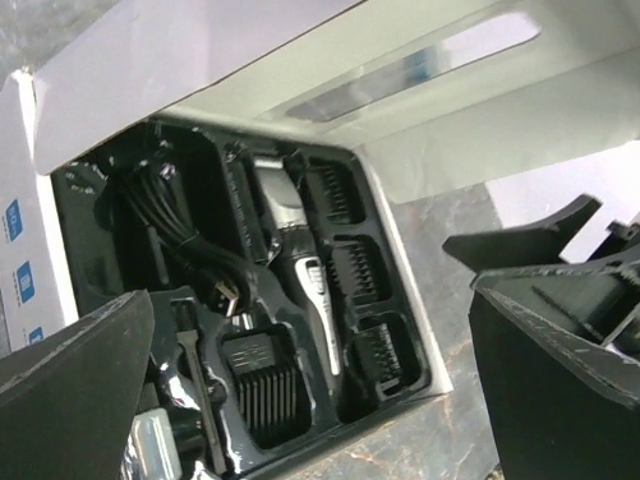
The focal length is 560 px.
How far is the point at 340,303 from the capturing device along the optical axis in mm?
370

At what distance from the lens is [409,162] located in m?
0.429

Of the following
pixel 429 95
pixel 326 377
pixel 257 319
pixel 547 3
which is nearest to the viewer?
pixel 547 3

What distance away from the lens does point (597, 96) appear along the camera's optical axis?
1.094 feet

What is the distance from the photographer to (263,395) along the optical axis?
28.8cm

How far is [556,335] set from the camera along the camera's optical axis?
0.109m

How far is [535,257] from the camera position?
426mm

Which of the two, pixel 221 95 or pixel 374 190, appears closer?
pixel 221 95

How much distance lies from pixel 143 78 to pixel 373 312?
0.825 ft

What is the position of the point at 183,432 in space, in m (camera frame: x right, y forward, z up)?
(-0.060, 0.244, -0.085)

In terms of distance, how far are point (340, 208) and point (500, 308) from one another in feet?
0.930

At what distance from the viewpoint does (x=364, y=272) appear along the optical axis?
0.400 m

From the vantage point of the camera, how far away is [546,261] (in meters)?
0.426

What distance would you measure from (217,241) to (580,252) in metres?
0.291

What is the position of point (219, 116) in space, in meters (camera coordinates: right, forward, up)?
(-0.062, 0.340, 0.076)

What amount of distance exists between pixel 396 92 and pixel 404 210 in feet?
0.836

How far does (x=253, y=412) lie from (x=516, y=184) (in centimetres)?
65.5

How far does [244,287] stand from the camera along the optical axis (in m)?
0.297

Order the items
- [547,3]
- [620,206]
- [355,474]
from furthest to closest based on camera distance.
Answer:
[620,206] > [355,474] > [547,3]

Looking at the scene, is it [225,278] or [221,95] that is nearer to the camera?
[225,278]

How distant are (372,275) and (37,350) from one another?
317 mm

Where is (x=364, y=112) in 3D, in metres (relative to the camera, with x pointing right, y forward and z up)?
(0.030, 0.378, 0.087)

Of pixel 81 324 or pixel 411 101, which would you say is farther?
pixel 411 101
